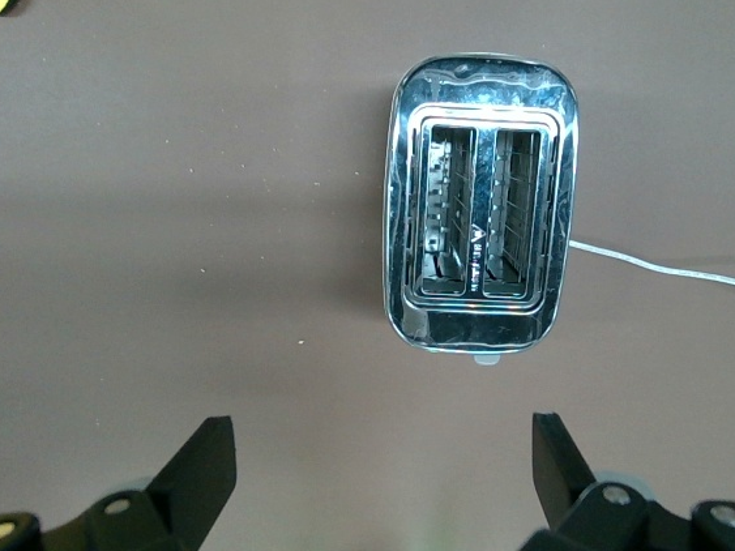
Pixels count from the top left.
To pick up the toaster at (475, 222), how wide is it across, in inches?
6.0 in
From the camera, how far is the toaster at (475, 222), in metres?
0.410 m
